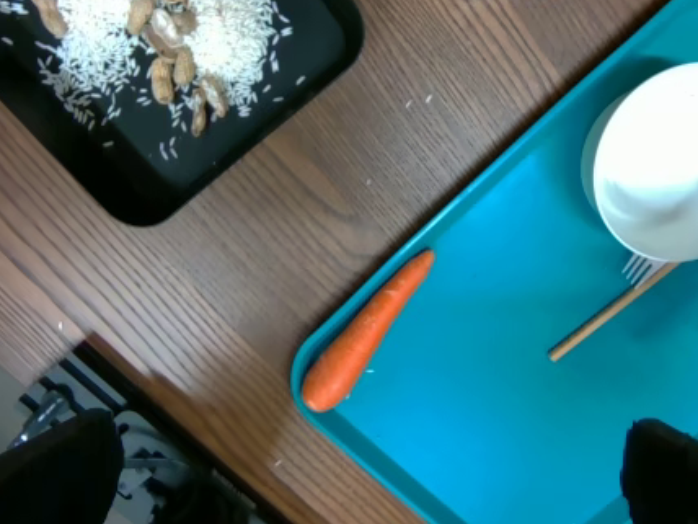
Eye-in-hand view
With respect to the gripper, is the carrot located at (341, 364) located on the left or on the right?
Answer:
left
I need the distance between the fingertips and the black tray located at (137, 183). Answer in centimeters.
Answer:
30.0cm
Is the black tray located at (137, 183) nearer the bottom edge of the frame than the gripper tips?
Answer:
no
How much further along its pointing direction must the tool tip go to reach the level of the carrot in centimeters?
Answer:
21.8cm
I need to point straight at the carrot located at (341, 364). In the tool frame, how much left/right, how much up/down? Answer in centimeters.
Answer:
left: 2.2cm; down: 15.5cm
